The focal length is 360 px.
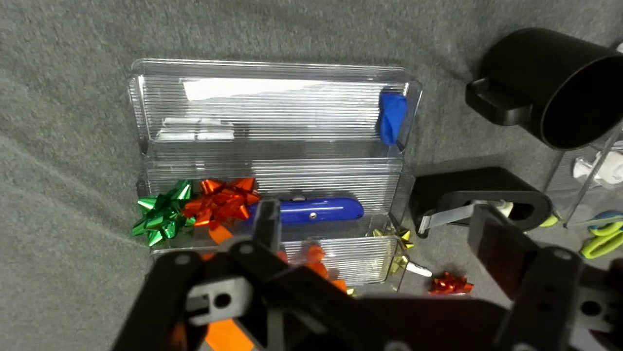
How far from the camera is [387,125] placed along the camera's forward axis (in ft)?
1.199

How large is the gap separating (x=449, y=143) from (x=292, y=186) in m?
0.194

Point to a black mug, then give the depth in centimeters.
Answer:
[530, 78], 30.0 centimeters

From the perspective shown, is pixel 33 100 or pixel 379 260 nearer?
pixel 33 100

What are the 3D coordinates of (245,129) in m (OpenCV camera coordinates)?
(-0.065, -0.048, 0.354)

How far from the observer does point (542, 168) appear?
466 mm

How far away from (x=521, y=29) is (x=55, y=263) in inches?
21.80

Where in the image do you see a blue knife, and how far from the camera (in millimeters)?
(321, 210), 360 millimeters

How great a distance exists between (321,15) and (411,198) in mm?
227

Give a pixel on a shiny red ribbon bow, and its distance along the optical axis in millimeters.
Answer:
[221, 200], 312 millimeters

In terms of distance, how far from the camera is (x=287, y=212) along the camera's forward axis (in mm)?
354

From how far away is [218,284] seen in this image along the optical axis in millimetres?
110

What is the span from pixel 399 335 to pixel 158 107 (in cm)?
31.2

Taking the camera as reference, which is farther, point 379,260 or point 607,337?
point 379,260

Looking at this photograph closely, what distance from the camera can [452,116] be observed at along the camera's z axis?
394mm

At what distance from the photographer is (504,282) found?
0.133m

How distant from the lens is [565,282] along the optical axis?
0.094 metres

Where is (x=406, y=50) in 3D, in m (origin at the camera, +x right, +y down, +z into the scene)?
(0.090, -0.121, 0.340)

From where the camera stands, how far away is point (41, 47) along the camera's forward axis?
0.284 meters

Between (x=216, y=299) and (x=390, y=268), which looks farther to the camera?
(x=390, y=268)
